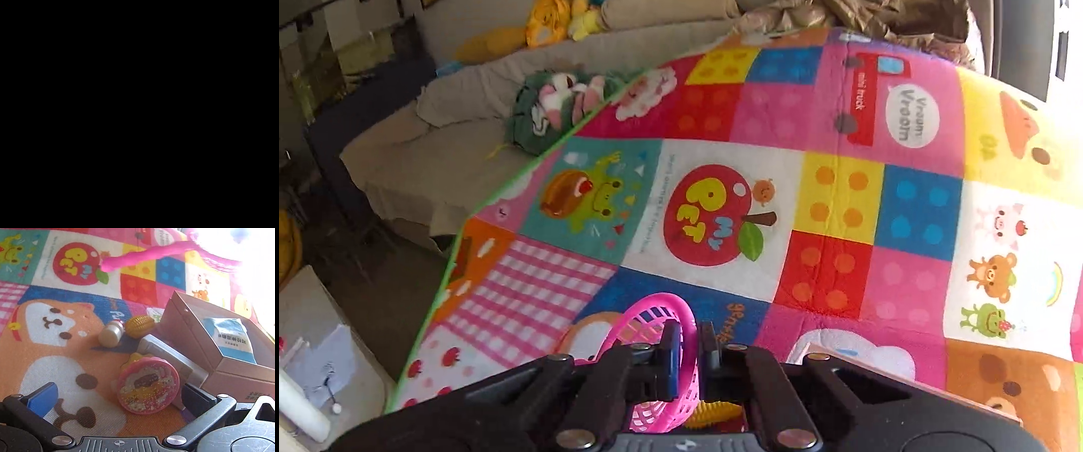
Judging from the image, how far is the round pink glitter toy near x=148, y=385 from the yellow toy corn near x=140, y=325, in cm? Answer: They're about 12.3 cm apart.
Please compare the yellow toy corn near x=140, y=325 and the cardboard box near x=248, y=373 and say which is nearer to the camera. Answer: It looks like the cardboard box is nearer.
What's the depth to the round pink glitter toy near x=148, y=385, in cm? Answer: 16.8 cm from the camera.
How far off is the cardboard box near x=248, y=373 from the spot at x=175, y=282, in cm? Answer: Best guess: 39.7 cm.
